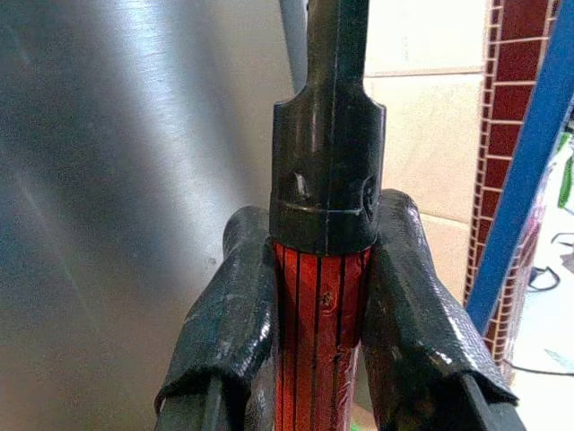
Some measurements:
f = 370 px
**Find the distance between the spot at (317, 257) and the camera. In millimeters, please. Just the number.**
71

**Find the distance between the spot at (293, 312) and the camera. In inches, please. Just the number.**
3.1

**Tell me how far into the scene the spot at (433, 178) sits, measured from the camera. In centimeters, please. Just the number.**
58.3

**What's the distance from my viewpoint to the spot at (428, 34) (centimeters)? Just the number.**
50.6

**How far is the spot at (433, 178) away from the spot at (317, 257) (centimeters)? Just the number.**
56.4

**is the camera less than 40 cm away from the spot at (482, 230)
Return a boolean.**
False

